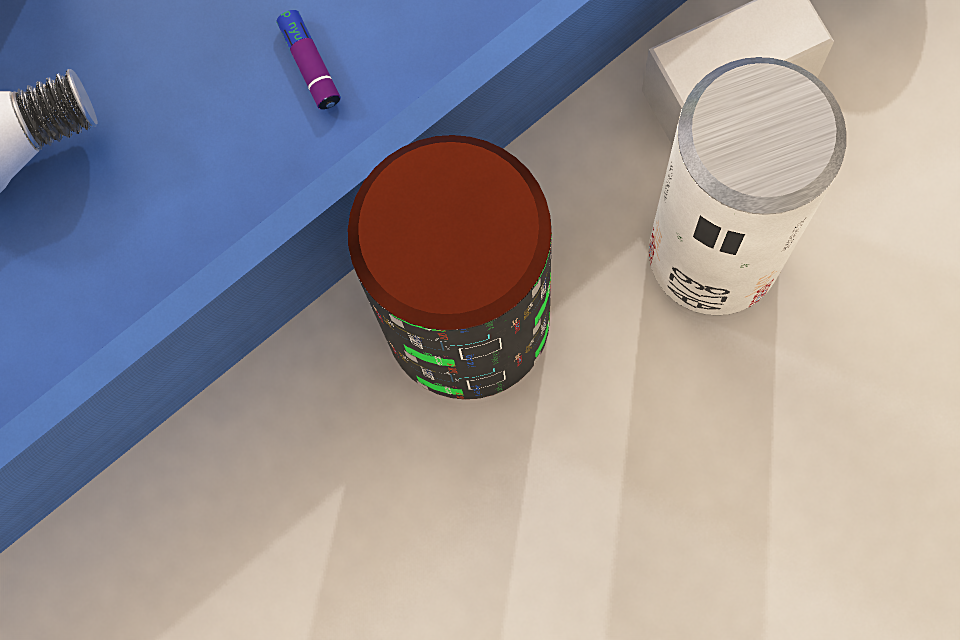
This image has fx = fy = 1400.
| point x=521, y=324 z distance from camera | 47.6 cm |
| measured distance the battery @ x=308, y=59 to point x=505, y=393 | 16.2 cm |
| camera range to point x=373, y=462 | 55.5 cm |
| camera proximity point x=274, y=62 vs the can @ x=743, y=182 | The can @ x=743, y=182 |
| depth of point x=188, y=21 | 60.3 cm |
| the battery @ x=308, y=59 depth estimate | 58.5 cm |
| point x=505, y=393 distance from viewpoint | 55.9 cm |
